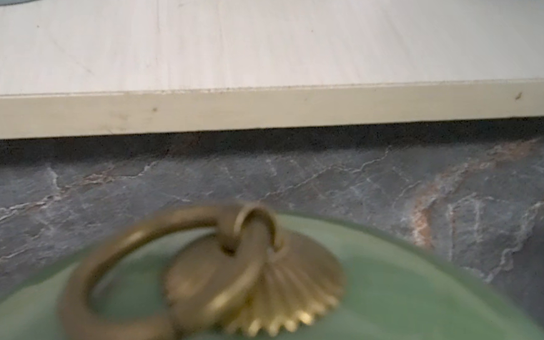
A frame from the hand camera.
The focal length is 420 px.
(1) Next: pixel (207, 173) or pixel (482, 75), which is closer to the camera?
Solution: Pixel (482, 75).
(2) depth from camera for pixel (489, 267)
Solution: Approximately 18 cm.
(3) closer to camera: pixel (96, 22) or pixel (467, 227)?
Solution: Pixel (96, 22).
(4) For this image, is the camera closer to pixel (270, 180) or not, when compared with pixel (60, 218)?
Solution: No.
